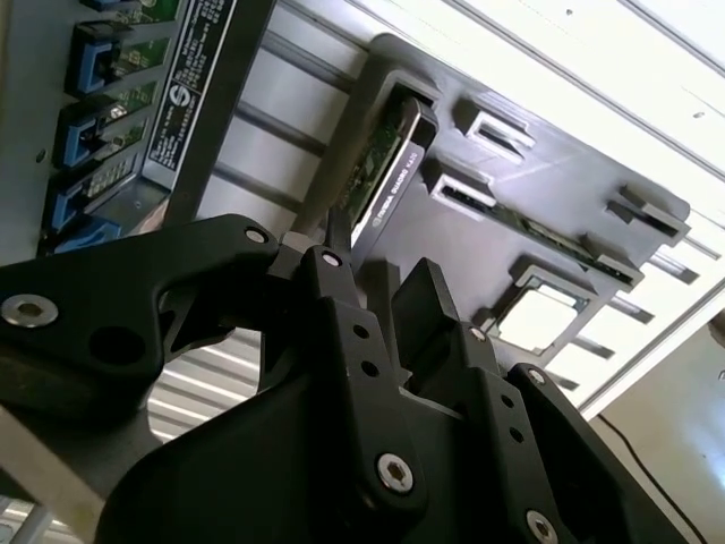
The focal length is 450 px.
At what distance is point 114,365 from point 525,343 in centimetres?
29.0

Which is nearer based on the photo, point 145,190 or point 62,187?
point 62,187

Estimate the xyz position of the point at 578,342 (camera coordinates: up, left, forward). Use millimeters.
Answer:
(-54, -163, 335)

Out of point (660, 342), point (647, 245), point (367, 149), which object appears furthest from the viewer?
point (660, 342)

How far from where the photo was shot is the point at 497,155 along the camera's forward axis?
0.836ft

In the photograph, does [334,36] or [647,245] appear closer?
[334,36]

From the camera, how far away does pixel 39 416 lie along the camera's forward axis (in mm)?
61

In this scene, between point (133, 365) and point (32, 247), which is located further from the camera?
point (32, 247)

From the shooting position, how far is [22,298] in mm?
64

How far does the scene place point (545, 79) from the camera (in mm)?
241

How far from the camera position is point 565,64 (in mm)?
237

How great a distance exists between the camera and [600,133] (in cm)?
25.5

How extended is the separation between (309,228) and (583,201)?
0.167m

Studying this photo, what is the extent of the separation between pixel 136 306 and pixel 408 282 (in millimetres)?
96

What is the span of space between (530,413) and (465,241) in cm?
18.8

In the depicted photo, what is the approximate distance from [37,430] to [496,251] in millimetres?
264

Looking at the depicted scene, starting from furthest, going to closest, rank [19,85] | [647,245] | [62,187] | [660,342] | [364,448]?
[660,342] → [647,245] → [62,187] → [19,85] → [364,448]

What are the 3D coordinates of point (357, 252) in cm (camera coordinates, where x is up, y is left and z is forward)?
(0.9, 0.2, 20.6)

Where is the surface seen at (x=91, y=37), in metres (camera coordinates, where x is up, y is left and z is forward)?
(0.051, 0.060, 0.098)

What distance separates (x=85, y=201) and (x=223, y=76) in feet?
0.392

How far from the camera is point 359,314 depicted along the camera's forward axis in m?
0.093

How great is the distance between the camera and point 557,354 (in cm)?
33.6

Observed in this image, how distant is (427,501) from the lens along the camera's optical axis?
0.061m
